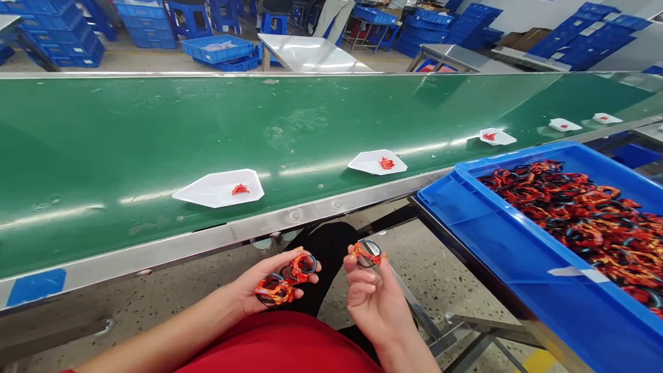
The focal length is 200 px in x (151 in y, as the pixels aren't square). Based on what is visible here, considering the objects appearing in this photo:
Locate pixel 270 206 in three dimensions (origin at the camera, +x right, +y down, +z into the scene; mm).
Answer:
(-109, 47, 344)

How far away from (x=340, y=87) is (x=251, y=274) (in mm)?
759

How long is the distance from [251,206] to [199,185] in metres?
0.097

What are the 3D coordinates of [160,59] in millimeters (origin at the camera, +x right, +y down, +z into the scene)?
(-1628, -1599, 1509)

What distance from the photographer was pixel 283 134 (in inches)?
17.66

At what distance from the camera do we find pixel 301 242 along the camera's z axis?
0.642 metres

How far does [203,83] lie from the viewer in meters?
0.492

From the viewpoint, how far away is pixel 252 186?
12.71 inches

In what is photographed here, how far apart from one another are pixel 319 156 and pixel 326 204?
153 millimetres

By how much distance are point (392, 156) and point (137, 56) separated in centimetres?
272.3

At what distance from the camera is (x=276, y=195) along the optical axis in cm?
35.6

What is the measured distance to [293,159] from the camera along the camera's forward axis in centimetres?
40.9

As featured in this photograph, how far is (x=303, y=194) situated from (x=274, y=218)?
0.082m

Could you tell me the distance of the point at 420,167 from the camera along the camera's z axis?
513mm

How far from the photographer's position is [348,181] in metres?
0.422

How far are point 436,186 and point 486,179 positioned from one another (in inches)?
5.37

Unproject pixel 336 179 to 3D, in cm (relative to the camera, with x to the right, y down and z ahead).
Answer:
(0.7, -2.0, 41.2)

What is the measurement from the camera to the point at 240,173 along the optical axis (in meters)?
0.326
